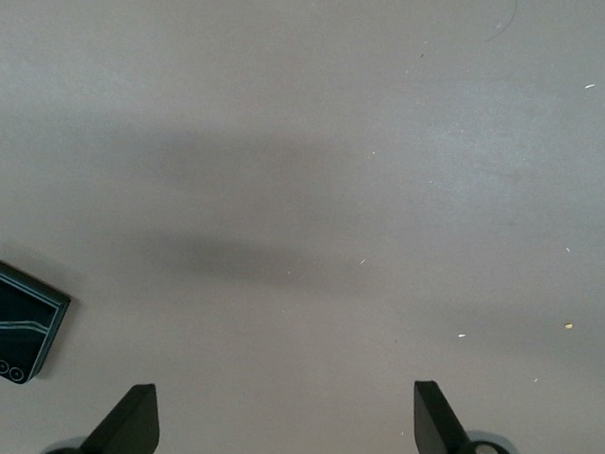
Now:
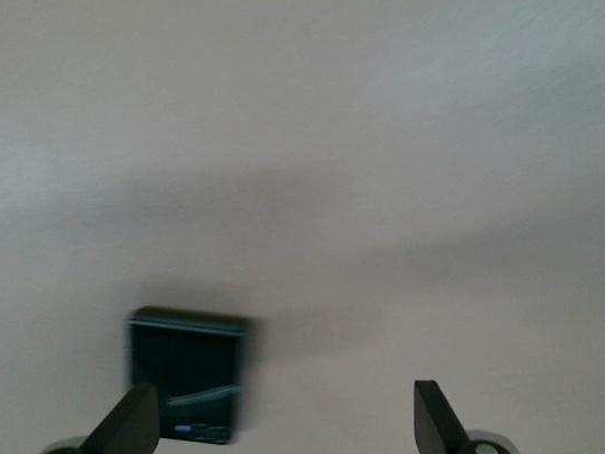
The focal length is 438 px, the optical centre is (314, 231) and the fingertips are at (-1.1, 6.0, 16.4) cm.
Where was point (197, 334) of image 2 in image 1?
[27, 295]
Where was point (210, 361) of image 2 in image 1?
[29, 318]
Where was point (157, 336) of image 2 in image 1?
out of view
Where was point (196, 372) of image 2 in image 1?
[16, 322]
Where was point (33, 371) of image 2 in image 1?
out of view
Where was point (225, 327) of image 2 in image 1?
[51, 299]
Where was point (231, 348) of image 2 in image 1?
[48, 316]
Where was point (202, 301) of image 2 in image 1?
[43, 272]
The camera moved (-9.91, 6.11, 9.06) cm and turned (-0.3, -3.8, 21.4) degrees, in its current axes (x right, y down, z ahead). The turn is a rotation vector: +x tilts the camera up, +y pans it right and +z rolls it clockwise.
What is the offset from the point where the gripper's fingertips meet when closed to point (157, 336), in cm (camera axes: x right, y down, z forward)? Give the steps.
In image 1: out of view, so can't triangulate
Estimated depth ≈ 26.0 cm
Right of the camera = (x − centre x) × depth ÷ focal length = (157 − 314) × 26.0 ÷ 438 = -9.3 cm
Down from the camera = (y − centre y) × depth ÷ focal length = (336 − 231) × 26.0 ÷ 438 = 6.2 cm
From the fingertips = (right, down, depth) − fingertips = (-9.3, 6.2, 26.0) − (-1.1, 6.0, 16.4) = (-8.2, 0.2, 9.6) cm
Between the fingers? no
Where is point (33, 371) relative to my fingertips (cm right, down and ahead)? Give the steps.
In image 1: out of view, so can't triangulate
Estimated depth ≈ 28.6 cm
Right of the camera ≈ -18.7 cm
Down from the camera ≈ 9.3 cm
From the fingertips = (right, down, depth) − fingertips = (-18.7, 9.3, 28.6) − (-1.1, 6.0, 16.4) = (-17.6, 3.3, 12.2) cm
Between the fingers? no
